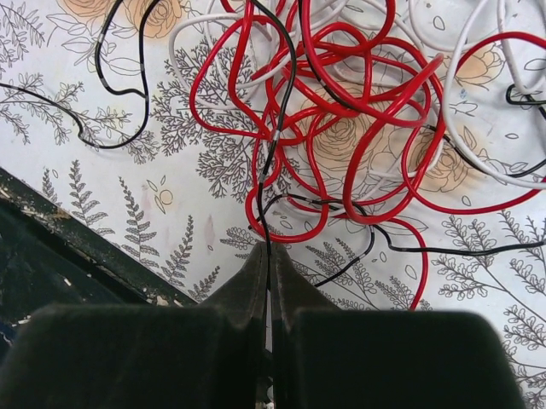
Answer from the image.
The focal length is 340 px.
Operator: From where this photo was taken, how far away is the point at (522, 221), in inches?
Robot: The camera is 5.2 inches from the point at (522, 221).
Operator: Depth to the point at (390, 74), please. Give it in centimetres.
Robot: I'd say 13.8 centimetres.
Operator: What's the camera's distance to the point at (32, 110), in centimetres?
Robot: That's 18.0 centimetres.
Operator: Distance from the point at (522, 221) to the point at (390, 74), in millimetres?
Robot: About 79 millimetres apart.
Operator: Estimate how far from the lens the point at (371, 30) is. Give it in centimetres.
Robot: The camera is 13.8 centimetres from the point at (371, 30).
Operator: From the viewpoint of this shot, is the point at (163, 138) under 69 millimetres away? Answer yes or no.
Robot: no
